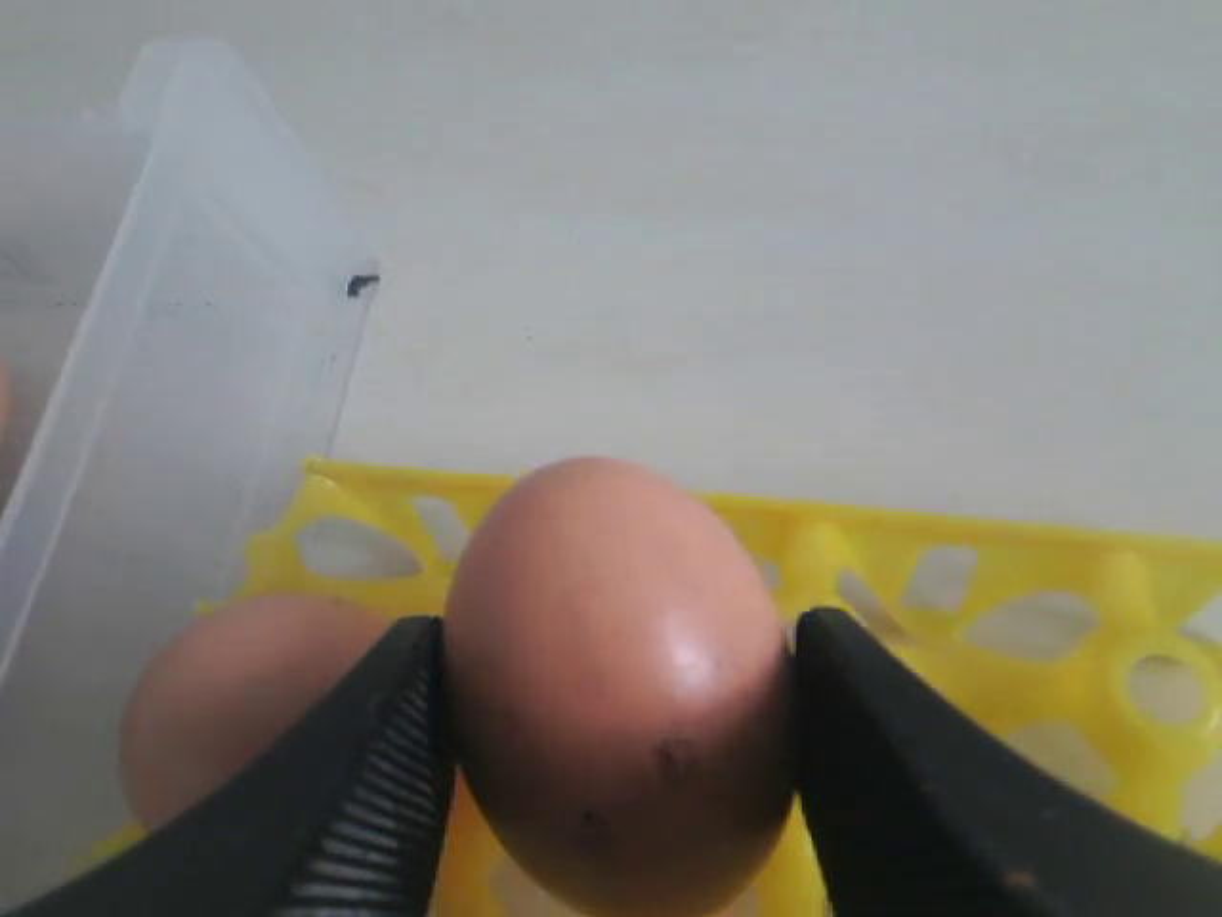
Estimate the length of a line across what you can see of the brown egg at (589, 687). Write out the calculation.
Physical span ≈ 3.8 cm
Opposite edges: (452, 690), (788, 685)
Span in the image = sqrt((788 - 452)^2 + (690 - 685)^2) = 336 px
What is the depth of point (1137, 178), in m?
0.221
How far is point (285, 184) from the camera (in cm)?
25.7
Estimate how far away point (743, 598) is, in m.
0.105
